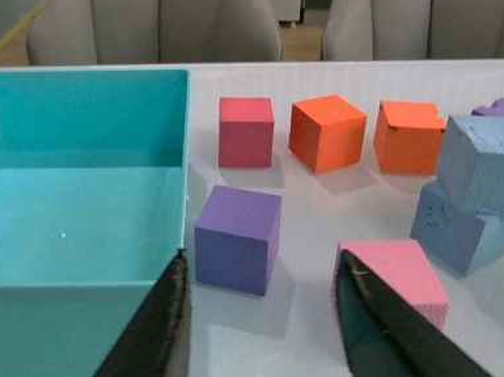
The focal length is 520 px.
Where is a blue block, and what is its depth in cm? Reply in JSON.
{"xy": [494, 162], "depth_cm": 38.7}
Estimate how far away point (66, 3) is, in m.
0.985
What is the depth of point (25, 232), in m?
0.498
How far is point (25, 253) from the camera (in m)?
0.472
